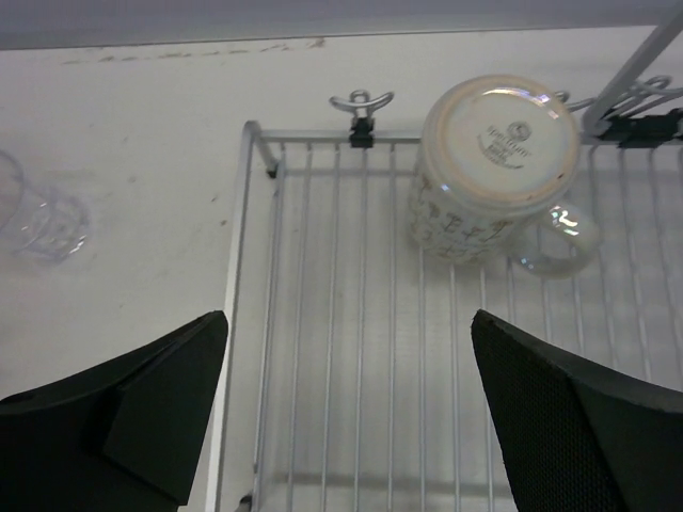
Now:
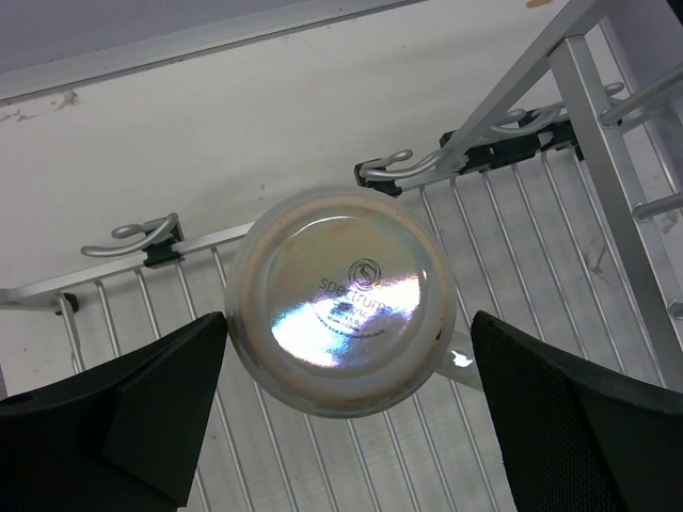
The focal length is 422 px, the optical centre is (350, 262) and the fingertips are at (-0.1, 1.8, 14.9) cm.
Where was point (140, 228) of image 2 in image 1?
[366, 93]
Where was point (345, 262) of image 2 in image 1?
[508, 120]
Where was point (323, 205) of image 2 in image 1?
[504, 81]
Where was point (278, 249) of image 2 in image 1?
[468, 99]
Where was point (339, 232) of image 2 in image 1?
[511, 101]
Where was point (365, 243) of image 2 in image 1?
[525, 113]
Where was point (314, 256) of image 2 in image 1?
[489, 111]
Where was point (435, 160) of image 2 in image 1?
[586, 110]
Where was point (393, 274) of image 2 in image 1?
[538, 135]
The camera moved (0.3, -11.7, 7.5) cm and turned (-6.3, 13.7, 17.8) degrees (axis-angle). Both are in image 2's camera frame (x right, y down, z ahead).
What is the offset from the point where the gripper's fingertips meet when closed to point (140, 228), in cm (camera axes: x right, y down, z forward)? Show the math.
Match in image 1: (366, 93)
Lens distortion: small
Corrected for the turn = (366, 93) rotated by (6.3, -13.7, -17.8) degrees = (198, 50)
Shift in y = 50 - 228 = -178 px
Pixels from centre = 50 - 262 = -212 px
Depth = (focal length * move down - pixels from centre * move ahead) / shift = (422 * (-11.7) - (-212) * 7.5) / (-178) = (-4937.4 - (-1590)) / (-178) = -3347.4 / (-178) = 18.8 cm
Right of the camera = (x - centre x) * depth / focal length = (140 - 350) * 18.8 / 422 = -9.4 cm
Down from the camera = (y - centre y) * depth / focal length = (228 - 262) * 18.8 / 422 = -1.5 cm
Offset = (right, down, depth) - fingertips = (-9.4, -1.5, 18.8) - (-0.1, 1.8, 14.9) = (-9.3, -3.3, 3.9) cm
Would the fingertips close on that exact spot? no
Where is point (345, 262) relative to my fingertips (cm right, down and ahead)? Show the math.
Match in image 1: (508, 120)
Lens distortion: small
Corrected for the turn = (508, 120) rotated by (6.3, -13.7, -17.8) degrees = (350, 48)
Shift in y = 48 - 262 = -214 px
Pixels from centre = 48 - 262 = -214 px
Depth = (focal length * move down - pixels from centre * move ahead) / shift = (422 * (-11.7) - (-214) * 7.5) / (-214) = (-4937.4 - (-1605)) / (-214) = -3332.4 / (-214) = 15.6 cm
Right of the camera = (x - centre x) * depth / focal length = (345 - 350) * 15.6 / 422 = -0.2 cm
Down from the camera = (y - centre y) * depth / focal length = (262 - 262) * 15.6 / 422 = 0.0 cm
Offset = (right, down, depth) - fingertips = (-0.2, 0.0, 15.6) - (-0.1, 1.8, 14.9) = (-0.1, -1.8, 0.7) cm
Would the fingertips close on that exact spot? no
